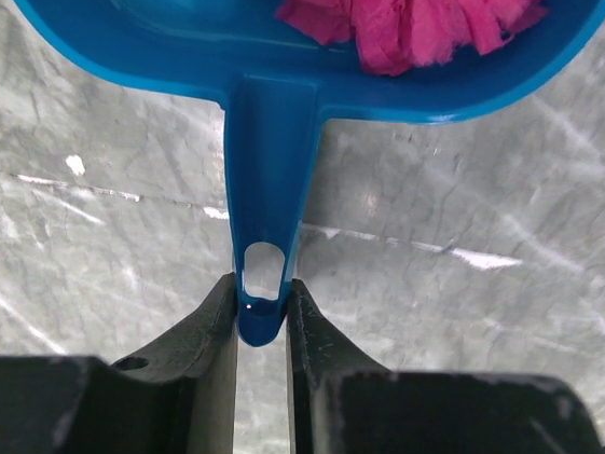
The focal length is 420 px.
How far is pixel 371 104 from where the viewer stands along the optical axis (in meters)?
0.090

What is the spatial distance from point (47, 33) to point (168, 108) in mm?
38

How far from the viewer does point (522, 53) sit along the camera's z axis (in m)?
0.087

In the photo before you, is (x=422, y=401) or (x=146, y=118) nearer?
(x=422, y=401)

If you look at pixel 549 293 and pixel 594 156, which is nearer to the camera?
pixel 594 156

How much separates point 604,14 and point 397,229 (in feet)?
0.256

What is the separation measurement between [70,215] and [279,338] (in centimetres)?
9.6

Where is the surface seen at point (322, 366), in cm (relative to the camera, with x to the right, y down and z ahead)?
(0.4, 2.5, 7.6)

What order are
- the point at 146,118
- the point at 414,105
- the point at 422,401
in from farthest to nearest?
the point at 146,118, the point at 414,105, the point at 422,401

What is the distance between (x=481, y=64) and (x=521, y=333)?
0.119 m

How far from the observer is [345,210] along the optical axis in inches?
5.42

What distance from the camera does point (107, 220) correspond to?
0.472 feet

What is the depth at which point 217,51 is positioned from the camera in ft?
0.336

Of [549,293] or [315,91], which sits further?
[549,293]

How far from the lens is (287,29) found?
0.102 metres

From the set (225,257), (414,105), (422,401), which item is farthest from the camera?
(225,257)

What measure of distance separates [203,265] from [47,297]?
7.2cm

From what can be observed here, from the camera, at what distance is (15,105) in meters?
0.119

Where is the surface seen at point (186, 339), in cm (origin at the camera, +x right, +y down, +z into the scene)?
(-2.5, 2.4, 8.9)

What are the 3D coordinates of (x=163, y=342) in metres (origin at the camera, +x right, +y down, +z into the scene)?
(-0.029, 0.024, 0.086)

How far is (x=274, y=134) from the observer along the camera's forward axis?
0.330 ft

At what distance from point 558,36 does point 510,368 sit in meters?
0.148

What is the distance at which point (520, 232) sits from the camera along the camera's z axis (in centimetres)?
14.0
